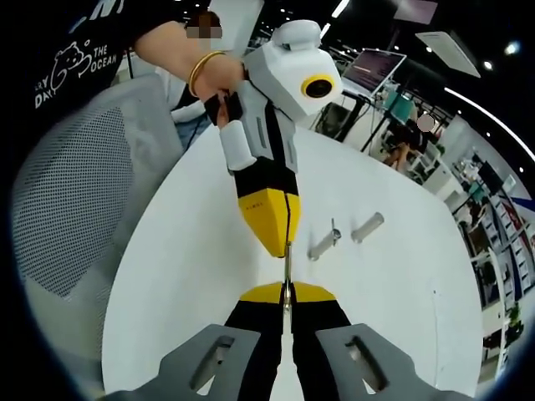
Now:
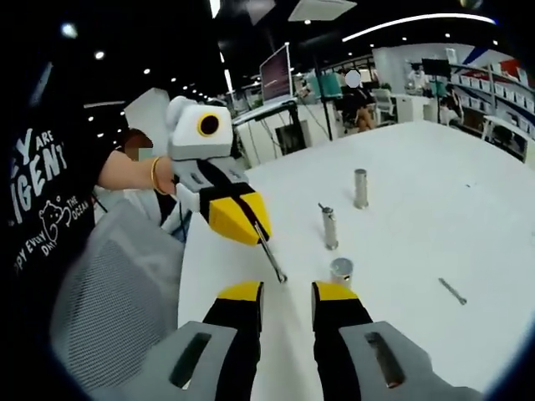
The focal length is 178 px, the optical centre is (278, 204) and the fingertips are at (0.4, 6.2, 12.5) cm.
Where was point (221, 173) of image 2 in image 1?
[281, 142]
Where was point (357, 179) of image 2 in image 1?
[371, 220]
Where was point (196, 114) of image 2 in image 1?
[321, 66]
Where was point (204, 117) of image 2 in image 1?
[324, 78]
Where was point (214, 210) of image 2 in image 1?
[264, 199]
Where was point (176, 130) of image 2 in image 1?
[284, 58]
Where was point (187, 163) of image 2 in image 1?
[258, 97]
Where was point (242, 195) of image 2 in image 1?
[289, 194]
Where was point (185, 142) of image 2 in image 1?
[280, 78]
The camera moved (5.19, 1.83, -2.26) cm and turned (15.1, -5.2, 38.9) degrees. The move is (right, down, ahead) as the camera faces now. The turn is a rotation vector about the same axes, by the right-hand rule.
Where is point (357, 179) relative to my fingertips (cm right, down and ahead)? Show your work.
In image 1: (371, 220)
Lens distortion: too large to triangulate
Depth by eye ≈ 25.2 cm
Right of the camera ≈ 12.1 cm
Down from the camera ≈ -3.8 cm
Offset = (right, down, depth) - fingertips = (12.1, -3.8, 25.2) - (0.4, 6.2, 12.5) = (11.7, -10.0, 12.7) cm
If I closed now, would that point be between the fingertips? no
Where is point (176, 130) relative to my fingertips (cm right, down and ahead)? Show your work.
In image 1: (284, 58)
Lens distortion: too large to triangulate
Depth by eye ≈ 15.4 cm
Right of the camera ≈ -10.8 cm
Down from the camera ≈ -7.8 cm
Offset = (right, down, depth) - fingertips = (-10.8, -7.8, 15.4) - (0.4, 6.2, 12.5) = (-11.2, -14.0, 2.9) cm
If I closed now, would that point be between the fingertips? no
